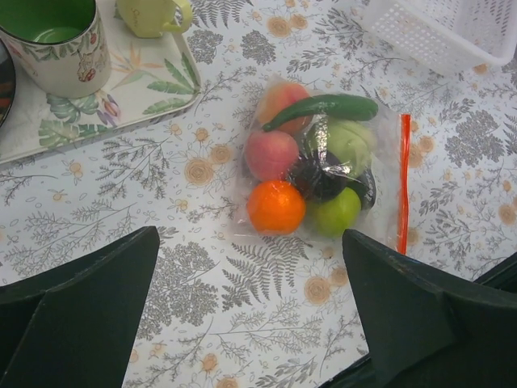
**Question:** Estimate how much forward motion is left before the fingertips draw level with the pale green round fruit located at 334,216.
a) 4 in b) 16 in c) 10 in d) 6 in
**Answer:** d

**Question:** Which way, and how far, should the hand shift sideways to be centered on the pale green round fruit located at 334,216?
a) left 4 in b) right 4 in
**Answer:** b

